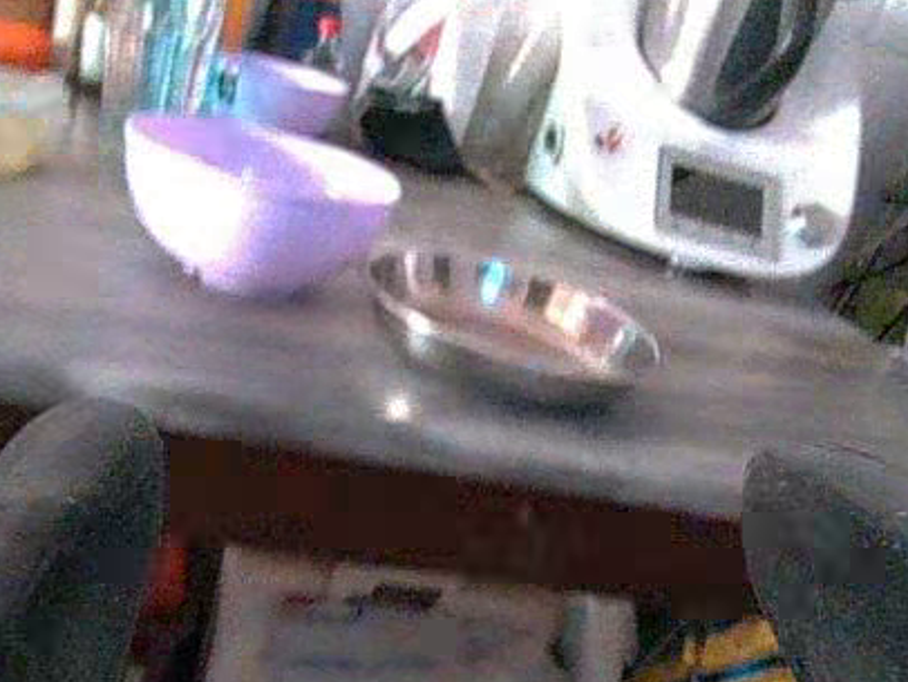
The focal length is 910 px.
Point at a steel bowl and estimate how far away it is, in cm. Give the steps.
Pixel: (526, 336)
Endpoints: (372, 282), (643, 375)
Size in the image = √((643 - 372)² + (375 - 282)²) = 287 px
Actual size ≈ 14.5 cm
Distance = focal length × actual size / size in the image = 910 × 14.5 / 287 = 46.0 cm
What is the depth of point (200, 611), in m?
1.004
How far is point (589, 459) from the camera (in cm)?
40.0
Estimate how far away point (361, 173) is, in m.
0.503
